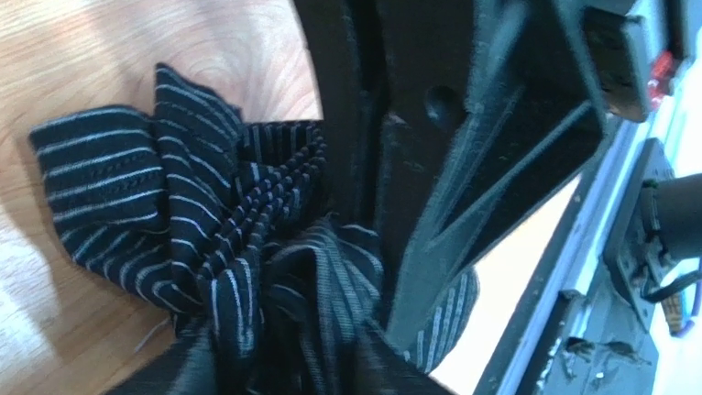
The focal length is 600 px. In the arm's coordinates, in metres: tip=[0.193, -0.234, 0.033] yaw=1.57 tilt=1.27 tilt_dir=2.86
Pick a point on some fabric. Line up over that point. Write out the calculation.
Fabric: at (147, 189)
Going straight down, the gripper lands at: (217, 336)
Offset right in the image ≈ -0.036 m
Offset up in the image ≈ 0.030 m
Image right, in the arm's axes = (cos(yaw), sin(yaw)) = (cos(1.57), sin(1.57)) = (0.001, 1.000)
Image up, in the arm's axes = (-sin(yaw), cos(yaw)) = (-1.000, 0.001)
Move = offset right × image right + offset up × image up = -0.036 × (0.001, 1.000) + 0.030 × (-1.000, 0.001) = (-0.030, -0.036) m
Goal = tip + move = (0.193, -0.234) + (-0.030, -0.036) = (0.163, -0.270) m
Distance to move = √((-0.030)² + (-0.036)²) = 0.047 m
Lined up before moving (within 0.02 m)? 0.047 ≥ 0.02, so no
